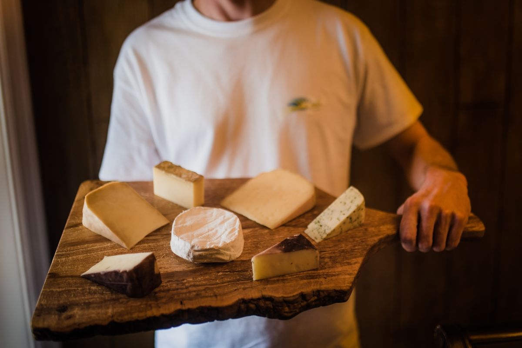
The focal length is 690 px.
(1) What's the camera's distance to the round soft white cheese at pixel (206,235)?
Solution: 97.6 cm
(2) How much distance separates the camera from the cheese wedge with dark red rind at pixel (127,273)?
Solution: 87.0 cm
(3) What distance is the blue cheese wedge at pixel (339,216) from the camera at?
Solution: 103.3 cm
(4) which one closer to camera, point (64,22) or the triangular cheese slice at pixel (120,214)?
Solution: the triangular cheese slice at pixel (120,214)
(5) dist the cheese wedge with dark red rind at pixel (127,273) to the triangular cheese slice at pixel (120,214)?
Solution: 17.2 cm
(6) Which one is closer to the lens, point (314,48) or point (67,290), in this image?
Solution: point (67,290)
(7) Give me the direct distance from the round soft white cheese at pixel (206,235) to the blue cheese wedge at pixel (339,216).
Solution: 20.4 cm
